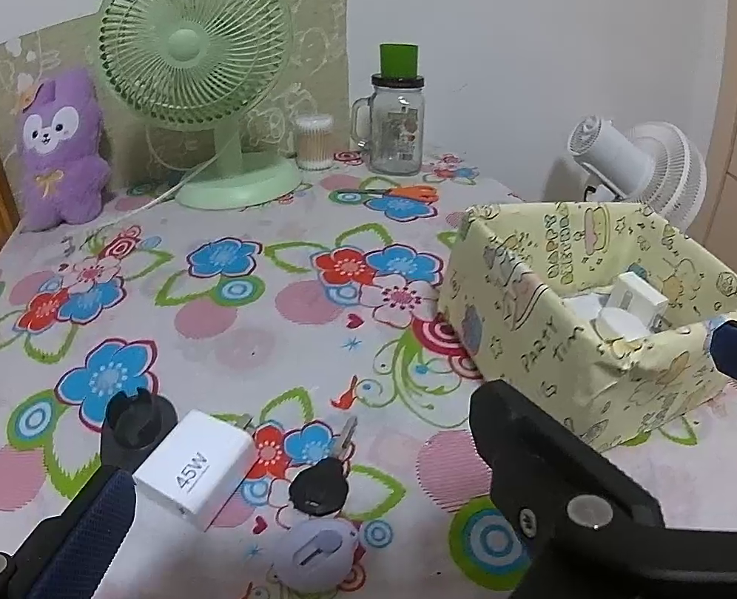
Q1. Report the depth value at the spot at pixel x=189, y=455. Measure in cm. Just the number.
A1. 21.8

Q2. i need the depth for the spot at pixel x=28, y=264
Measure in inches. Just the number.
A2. 17.1

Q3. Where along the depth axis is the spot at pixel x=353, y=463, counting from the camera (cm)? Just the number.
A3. 25.1

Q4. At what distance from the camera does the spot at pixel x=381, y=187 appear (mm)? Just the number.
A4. 591

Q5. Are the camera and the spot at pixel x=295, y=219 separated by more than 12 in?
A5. Yes.

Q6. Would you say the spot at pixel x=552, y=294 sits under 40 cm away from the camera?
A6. Yes.

